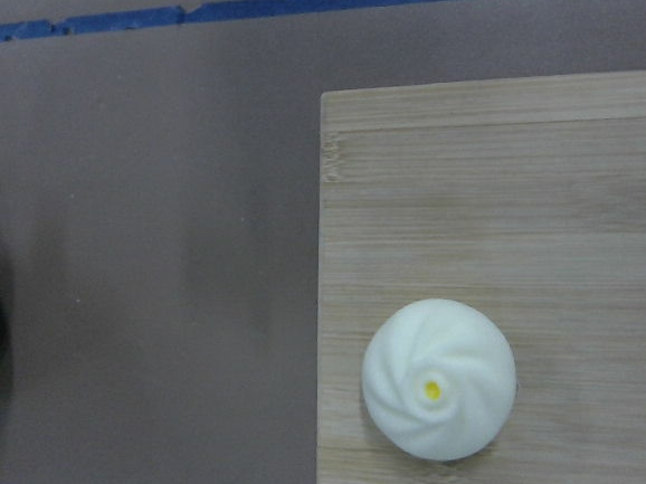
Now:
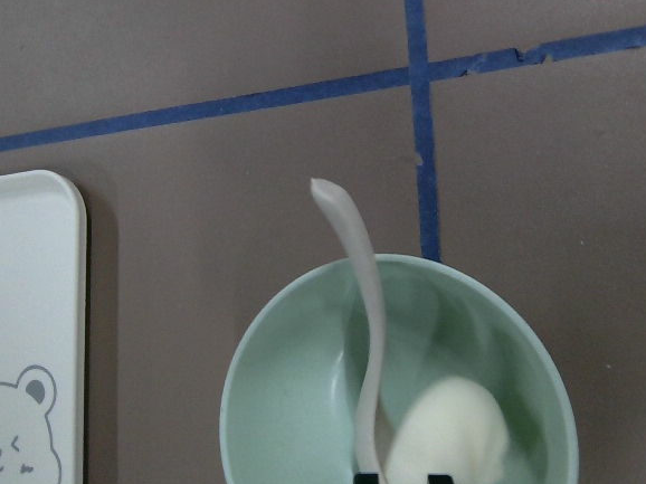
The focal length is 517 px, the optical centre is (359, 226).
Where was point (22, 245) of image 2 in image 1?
out of view
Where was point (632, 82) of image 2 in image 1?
[126, 58]
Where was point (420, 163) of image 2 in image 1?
out of view
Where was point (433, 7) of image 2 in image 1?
out of view
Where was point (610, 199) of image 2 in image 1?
[99, 159]
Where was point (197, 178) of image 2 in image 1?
out of view
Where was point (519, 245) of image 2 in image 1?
[31, 194]
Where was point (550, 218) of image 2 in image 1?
[55, 172]
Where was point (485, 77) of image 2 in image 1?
[23, 44]
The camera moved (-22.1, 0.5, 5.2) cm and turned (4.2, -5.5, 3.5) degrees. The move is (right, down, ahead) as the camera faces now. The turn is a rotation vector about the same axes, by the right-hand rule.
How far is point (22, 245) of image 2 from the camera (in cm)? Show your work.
Same point in image 1: out of view, so can't triangulate
Depth ~ 32.2 cm
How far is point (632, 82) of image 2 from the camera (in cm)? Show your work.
Same point in image 1: (126, 58)
Lens distortion: small
Without the rotation = (126, 58) rotated by (-4.2, 5.5, -3.5) degrees = (179, 117)
Shift in x = 179 - 632 = -453 px
Pixels from centre = 179 - 359 = -180 px
Depth = (focal length * move right - pixels from centre * move ahead) / shift = (517 * (-22.1) - (-180) * 5.2) / (-453) = (-11425.7 - (-936)) / (-453) = -10489.7 / (-453) = 23.2 cm
